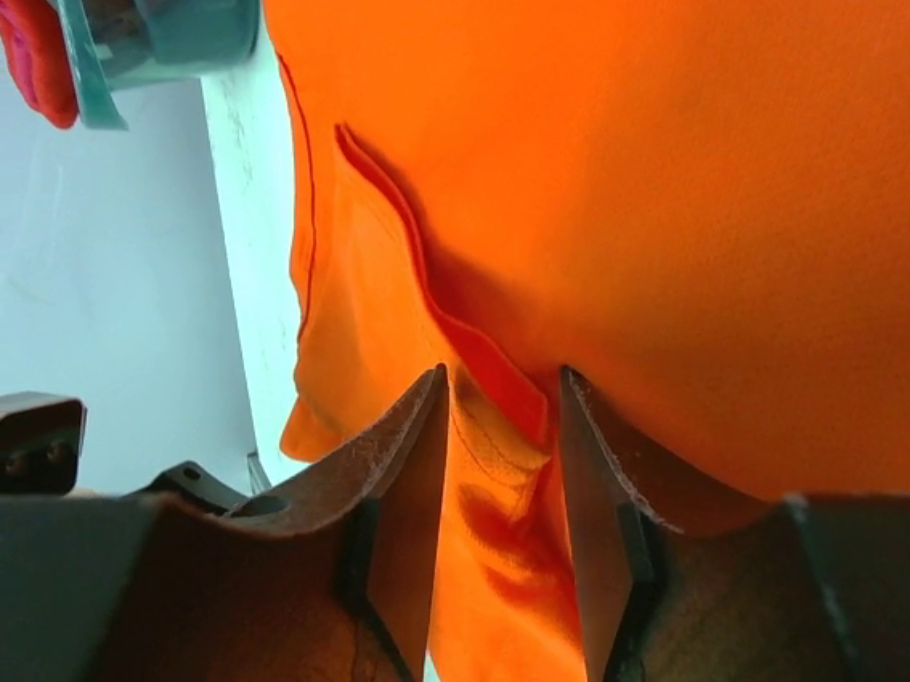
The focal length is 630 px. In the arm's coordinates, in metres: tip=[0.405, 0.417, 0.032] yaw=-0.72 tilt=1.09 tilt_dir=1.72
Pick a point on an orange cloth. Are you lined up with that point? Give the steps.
Orange cloth: at (694, 159)
Going straight down, the gripper lands at: (535, 377)
Offset right in the image: about 0.042 m
Offset up in the image: about 0.053 m
Image right, in the arm's axes = (cos(yaw), sin(yaw)) = (cos(-0.72), sin(-0.72)) = (0.752, -0.659)
Image up, in the arm's axes = (-sin(yaw), cos(yaw)) = (0.659, 0.752)
Move = offset right * image right + offset up * image up = 0.042 * (0.752, -0.659) + 0.053 * (0.659, 0.752) = (0.067, 0.012) m
Target = tip + move = (0.405, 0.417) + (0.067, 0.012) = (0.472, 0.429) m
Distance to move = sqrt(0.067^2 + 0.012^2) = 0.068 m
Lined up (within 0.02 m)? 0.068 >= 0.02, so no
